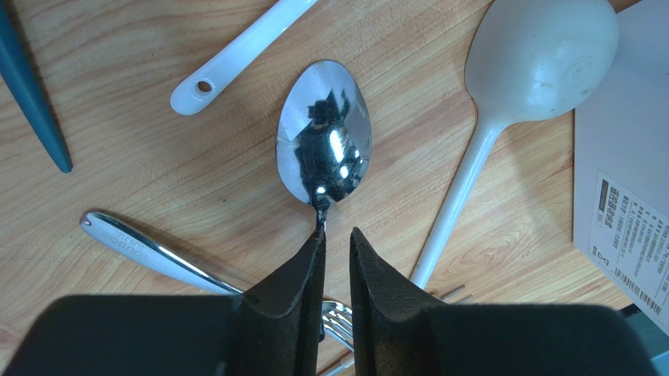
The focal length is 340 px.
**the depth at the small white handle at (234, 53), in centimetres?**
10.6 cm

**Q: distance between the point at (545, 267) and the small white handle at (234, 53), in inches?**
8.9 in

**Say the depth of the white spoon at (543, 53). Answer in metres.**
0.105 m

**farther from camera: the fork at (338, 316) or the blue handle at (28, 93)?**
the fork

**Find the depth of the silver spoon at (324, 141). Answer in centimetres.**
12.4 cm

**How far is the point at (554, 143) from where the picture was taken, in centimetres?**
16.0 cm

